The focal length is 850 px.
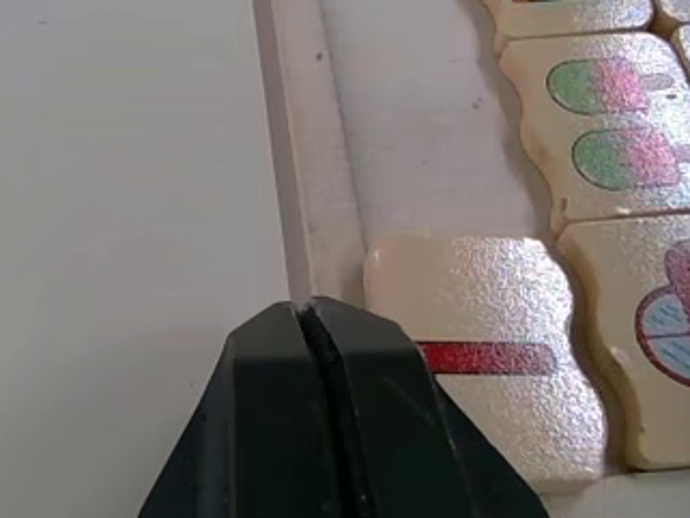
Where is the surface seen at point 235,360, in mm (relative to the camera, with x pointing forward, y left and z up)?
(81, 11, -10)

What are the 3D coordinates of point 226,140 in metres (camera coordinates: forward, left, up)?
(0.137, 0.019, 0.019)

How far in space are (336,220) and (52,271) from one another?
1.71 inches

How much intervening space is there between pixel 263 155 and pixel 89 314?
0.038 metres

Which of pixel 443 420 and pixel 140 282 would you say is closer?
pixel 443 420

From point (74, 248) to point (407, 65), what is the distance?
6.4cm

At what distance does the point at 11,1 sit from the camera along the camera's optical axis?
0.484ft

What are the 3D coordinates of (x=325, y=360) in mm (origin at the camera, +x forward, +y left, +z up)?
(84, 2, -10)

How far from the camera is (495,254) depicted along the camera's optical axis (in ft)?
0.419

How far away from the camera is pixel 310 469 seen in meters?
0.068

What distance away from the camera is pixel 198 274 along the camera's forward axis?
125 mm

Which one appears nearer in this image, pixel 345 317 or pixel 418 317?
pixel 345 317

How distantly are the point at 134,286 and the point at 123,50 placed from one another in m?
0.046

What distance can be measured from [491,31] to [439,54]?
1.1 cm

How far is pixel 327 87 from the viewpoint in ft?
0.466

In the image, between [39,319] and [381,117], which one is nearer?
[39,319]

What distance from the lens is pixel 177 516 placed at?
66 mm

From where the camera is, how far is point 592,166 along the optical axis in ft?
0.447

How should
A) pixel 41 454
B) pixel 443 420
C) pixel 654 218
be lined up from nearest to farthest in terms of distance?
pixel 443 420 → pixel 41 454 → pixel 654 218

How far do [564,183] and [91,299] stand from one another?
0.241 feet

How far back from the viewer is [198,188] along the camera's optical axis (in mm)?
132

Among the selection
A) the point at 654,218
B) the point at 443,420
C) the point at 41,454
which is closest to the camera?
the point at 443,420

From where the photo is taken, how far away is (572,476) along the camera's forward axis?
0.115m
